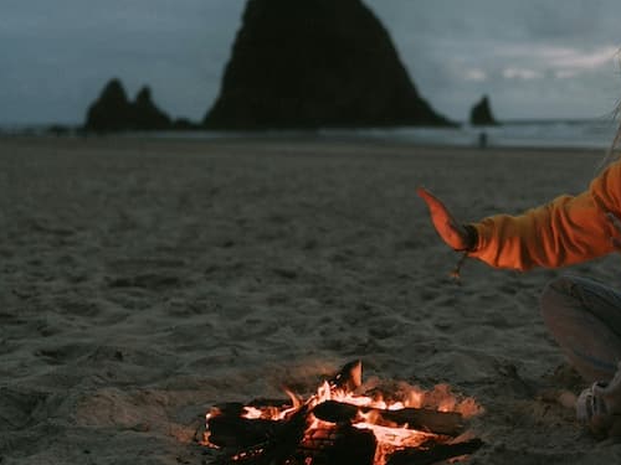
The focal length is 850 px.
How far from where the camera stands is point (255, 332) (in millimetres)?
4817

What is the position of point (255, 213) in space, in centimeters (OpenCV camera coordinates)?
(-59, -23, 997)

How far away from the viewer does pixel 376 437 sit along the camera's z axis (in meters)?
3.13

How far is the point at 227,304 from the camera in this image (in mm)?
5507

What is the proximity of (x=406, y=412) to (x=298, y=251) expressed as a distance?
13.9 ft

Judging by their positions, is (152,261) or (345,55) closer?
(152,261)

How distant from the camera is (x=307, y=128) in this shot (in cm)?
6976

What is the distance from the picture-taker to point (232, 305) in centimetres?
547

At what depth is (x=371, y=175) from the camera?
16159 mm

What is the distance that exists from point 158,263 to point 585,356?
4136mm

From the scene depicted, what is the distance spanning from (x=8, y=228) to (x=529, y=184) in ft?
27.5

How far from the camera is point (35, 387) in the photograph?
3.86 m

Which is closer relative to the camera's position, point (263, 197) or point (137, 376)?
point (137, 376)

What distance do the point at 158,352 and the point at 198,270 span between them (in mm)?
2200

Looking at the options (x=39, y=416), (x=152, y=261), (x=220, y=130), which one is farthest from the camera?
(x=220, y=130)

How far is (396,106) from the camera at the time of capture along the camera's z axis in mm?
77599

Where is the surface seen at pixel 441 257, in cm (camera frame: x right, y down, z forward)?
(113, 22, 727)

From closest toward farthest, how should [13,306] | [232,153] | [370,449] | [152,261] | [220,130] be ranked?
[370,449] < [13,306] < [152,261] < [232,153] < [220,130]

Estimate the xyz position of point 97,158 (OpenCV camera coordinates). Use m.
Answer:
(-5.03, -1.87, 21.97)

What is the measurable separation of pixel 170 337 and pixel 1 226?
185 inches

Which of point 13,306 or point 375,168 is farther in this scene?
point 375,168

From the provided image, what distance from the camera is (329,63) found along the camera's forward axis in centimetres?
7545

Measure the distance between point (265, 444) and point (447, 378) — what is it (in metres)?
1.13
